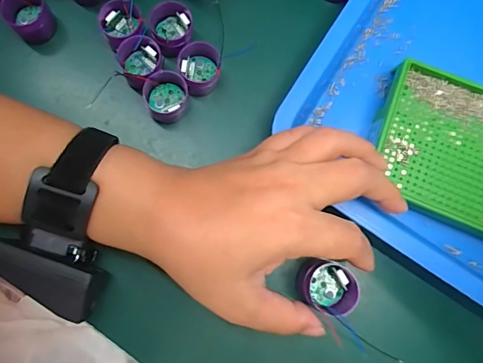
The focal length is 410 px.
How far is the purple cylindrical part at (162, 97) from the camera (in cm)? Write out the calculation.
Opposite edges: (165, 69), (165, 124)
Real size ≈ 3.7 cm
Size in the image = 124 − 69 = 55 px
Depth = focal length × real size / size in the image = 410 × 3.7 / 55 = 27.6 cm
